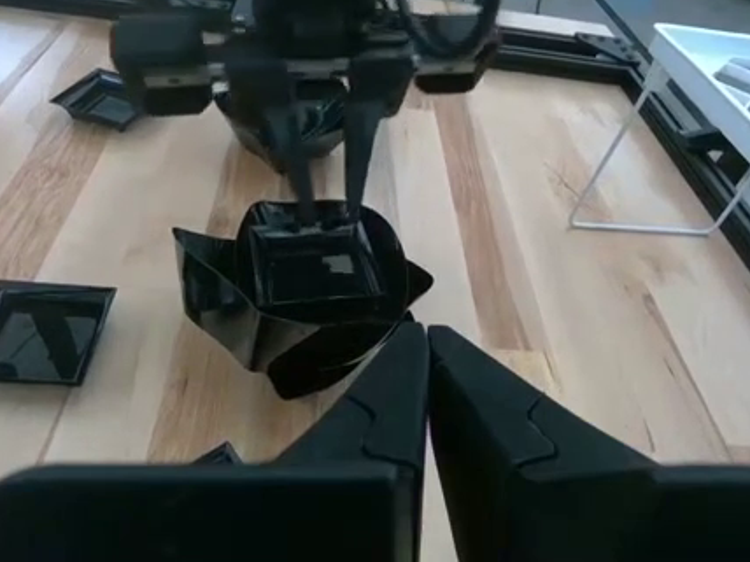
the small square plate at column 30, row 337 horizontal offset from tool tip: 18.8 cm left
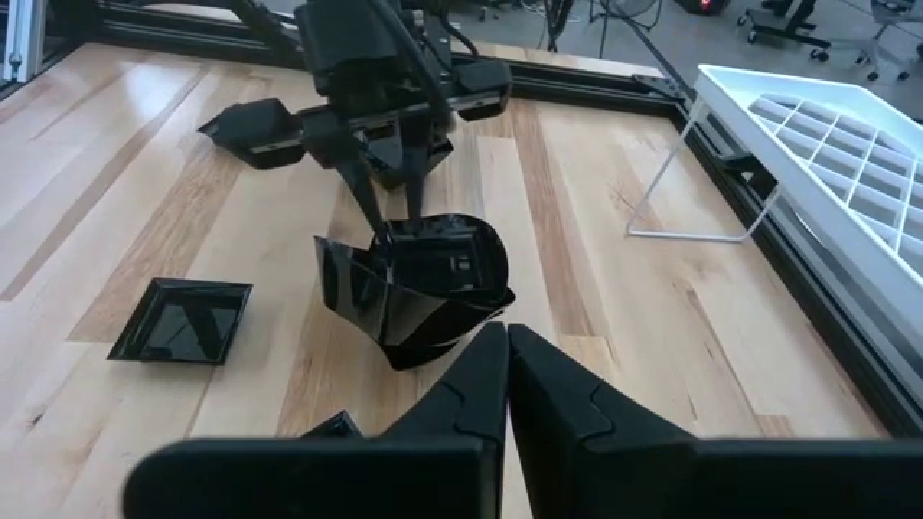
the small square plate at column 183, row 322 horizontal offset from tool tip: 18.6 cm left
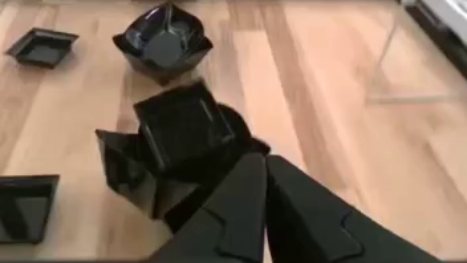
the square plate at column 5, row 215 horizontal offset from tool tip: 17.8 cm left
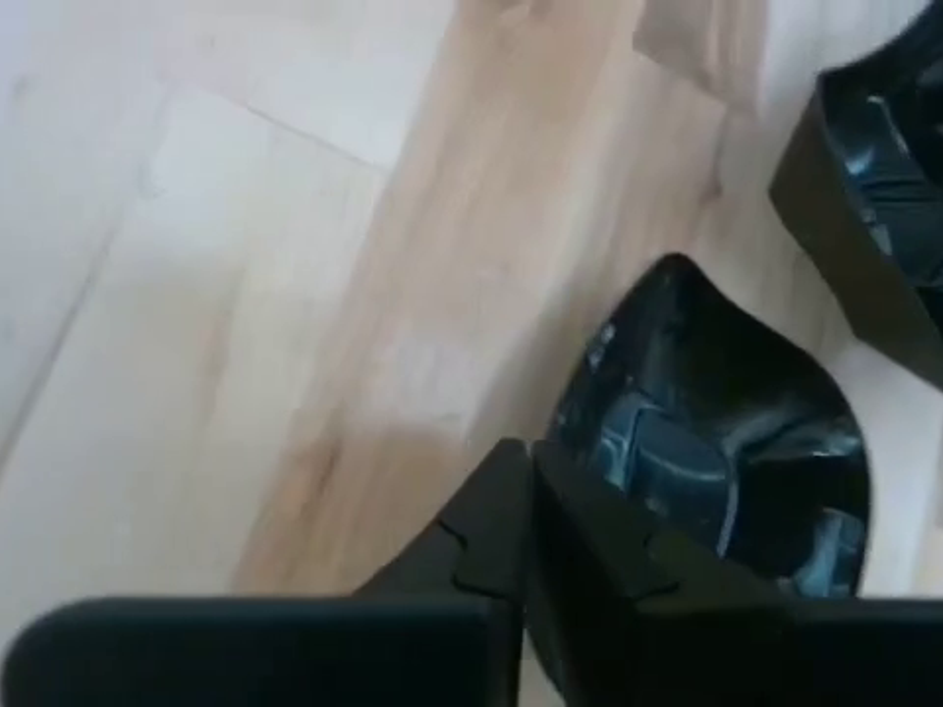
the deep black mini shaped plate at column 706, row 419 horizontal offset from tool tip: 3.7 cm right
